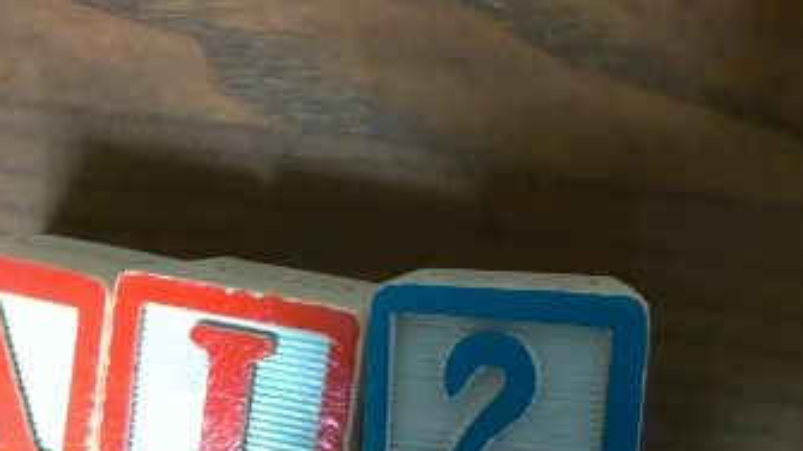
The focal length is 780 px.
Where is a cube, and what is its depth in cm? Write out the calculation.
Location: (238, 332)
Edges: (107, 393), (353, 414)
Size in pixels = sqrt((353 - 107)**2 + (414 - 393)**2) = 247 px
Physical size ~ 2.9 cm
Depth = focal length * physical size / size in pixels = 780 * 2.9 / 247 = 9.2 cm
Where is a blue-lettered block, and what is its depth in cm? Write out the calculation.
Location: (504, 394)
Edges: (364, 407), (640, 421)
Size in pixels = sqrt((640 - 364)**2 + (421 - 407)**2) = 276 px
Physical size ~ 2.9 cm
Depth = focal length * physical size / size in pixels = 780 * 2.9 / 276 = 8.2 cm
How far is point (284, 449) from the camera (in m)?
0.087
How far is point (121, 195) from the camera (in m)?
0.117
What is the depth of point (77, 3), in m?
0.114
